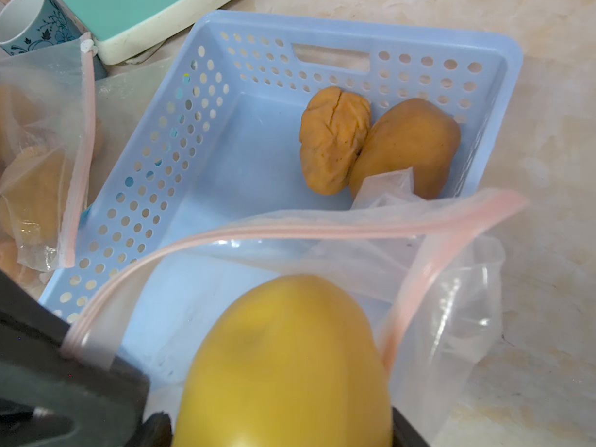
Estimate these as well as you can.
If this photo were rotated a full 360 degrees, would the yellow potato located at 37,174 end up to the right or left of the tan potato located at 412,138?

left

Put a dot at the midpoint of the yellow potato located at 37,174 and the tan potato located at 412,138: is the yellow potato located at 37,174 to the dot's left or right?

left

